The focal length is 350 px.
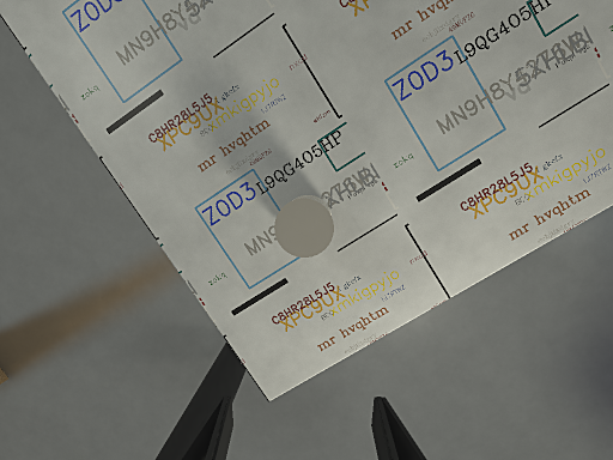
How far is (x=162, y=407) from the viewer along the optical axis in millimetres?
1160

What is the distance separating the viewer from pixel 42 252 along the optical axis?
1.10m

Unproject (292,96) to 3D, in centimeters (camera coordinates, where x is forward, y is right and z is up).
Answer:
(37.5, -1.5, 14.4)

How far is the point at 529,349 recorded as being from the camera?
1.07 metres

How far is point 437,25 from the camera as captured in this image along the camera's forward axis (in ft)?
1.18

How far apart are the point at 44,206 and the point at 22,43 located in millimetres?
873

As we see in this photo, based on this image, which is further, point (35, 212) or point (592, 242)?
point (35, 212)

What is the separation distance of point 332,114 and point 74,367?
1.26 metres

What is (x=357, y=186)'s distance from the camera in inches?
15.16

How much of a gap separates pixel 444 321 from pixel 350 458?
558 mm

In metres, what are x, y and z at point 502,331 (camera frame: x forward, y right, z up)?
(1.067, 0.602, -0.311)

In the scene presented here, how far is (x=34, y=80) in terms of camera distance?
1030mm

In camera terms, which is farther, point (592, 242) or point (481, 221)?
point (592, 242)

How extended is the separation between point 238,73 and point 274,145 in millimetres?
85

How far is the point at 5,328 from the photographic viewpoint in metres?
1.15

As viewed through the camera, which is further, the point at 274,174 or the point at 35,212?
the point at 35,212

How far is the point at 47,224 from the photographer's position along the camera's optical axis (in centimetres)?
109.0
